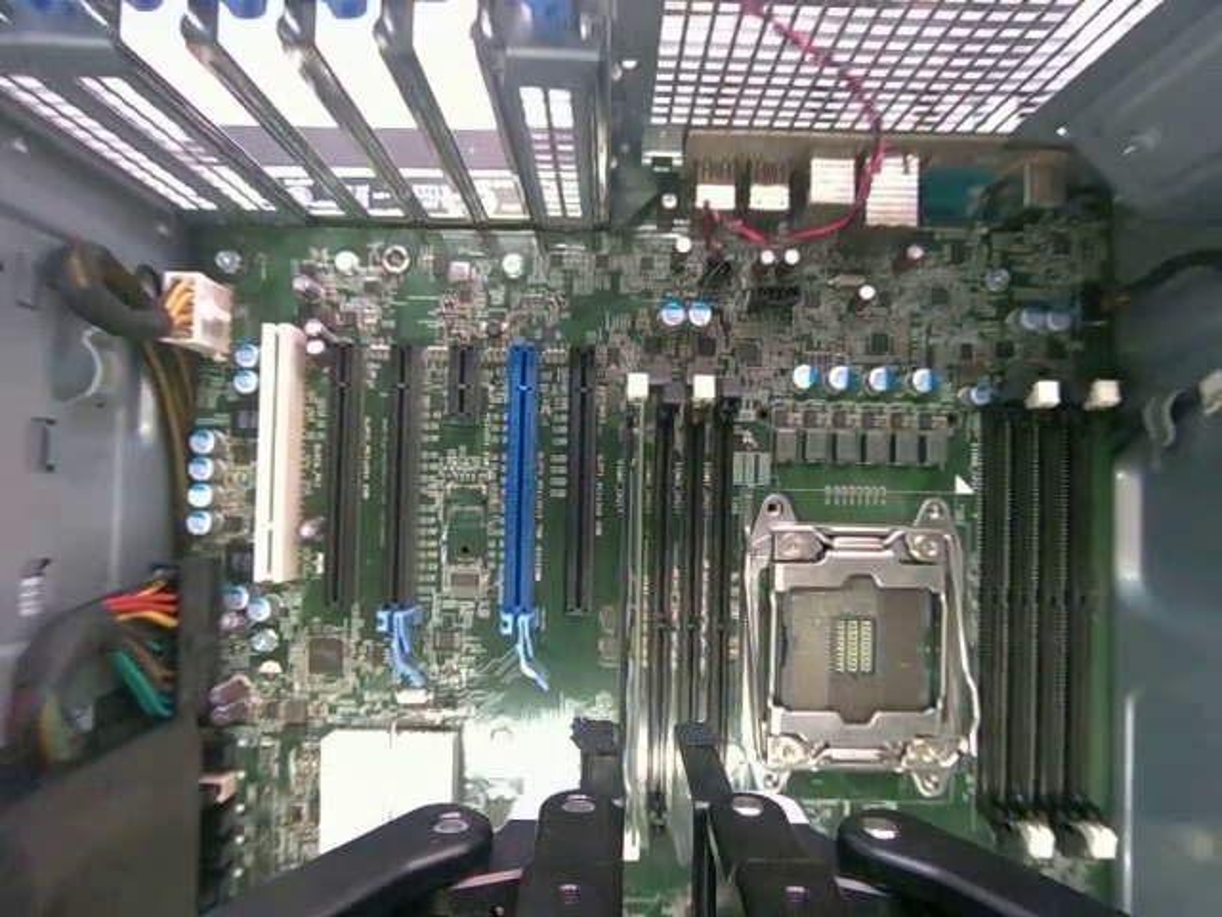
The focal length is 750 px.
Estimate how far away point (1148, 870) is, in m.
0.248
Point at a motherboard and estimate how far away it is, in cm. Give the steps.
Location: (655, 478)
Edges: (225, 574), (1105, 556)
Span in the image = √((1105 − 225)² + (574 − 556)²) = 880 px
Real span ≈ 31.1 cm
Depth = focal length × real span / span in the image = 750 × 31.1 / 880 = 26.5 cm
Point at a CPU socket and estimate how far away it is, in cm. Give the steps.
Location: (860, 682)
Edges: (856, 768), (865, 525)
Span in the image = √((865 − 856)² + (768 − 525)²) = 243 px
Real span ≈ 8.4 cm
Depth = focal length × real span / span in the image = 750 × 8.4 / 243 = 25.9 cm
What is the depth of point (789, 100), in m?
0.215
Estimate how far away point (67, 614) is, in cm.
20.6
